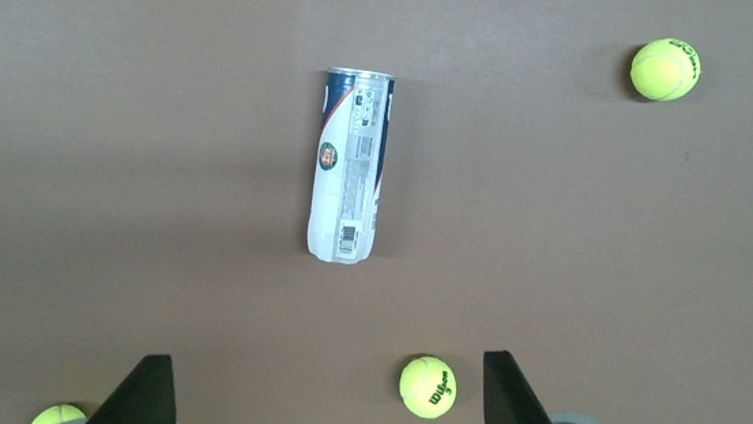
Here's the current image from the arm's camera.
### Give your best guess for how wide the nearby ball is.
A. 13.5 cm
B. 7.0 cm
B

### Can the hand, opened 20 cm, get around the can?
A. No
B. Yes
B

### Whats the length of the can
A. 20.8 cm
B. 45.7 cm
C. 9.5 cm
D. 4.3 cm
A

